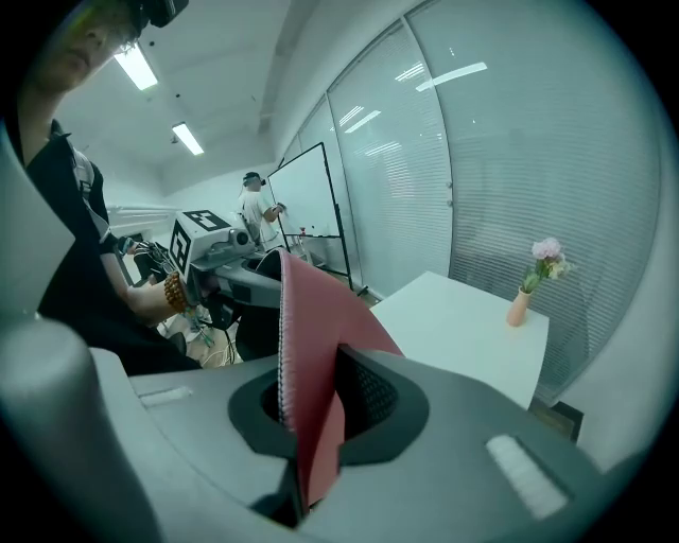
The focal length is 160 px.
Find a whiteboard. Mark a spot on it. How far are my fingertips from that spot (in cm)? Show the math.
Where the fingertips would meet: at (328, 341), depth ≈ 10.7 cm
Whiteboard: at (300, 186), depth ≈ 159.3 cm
Ahead = object depth - fingertip depth = 159.3 - 10.7 = 148.6 cm
Right of the fingertips ≈ -39.7 cm
Down from the fingertips ≈ -91.2 cm
Total distance = √(ahead² + right² + down²) = √(148.6² + (-39.7)² + (-91.2)²) = 178.8 cm
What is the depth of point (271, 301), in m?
0.152
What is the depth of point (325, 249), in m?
2.564
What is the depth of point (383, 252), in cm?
152.4
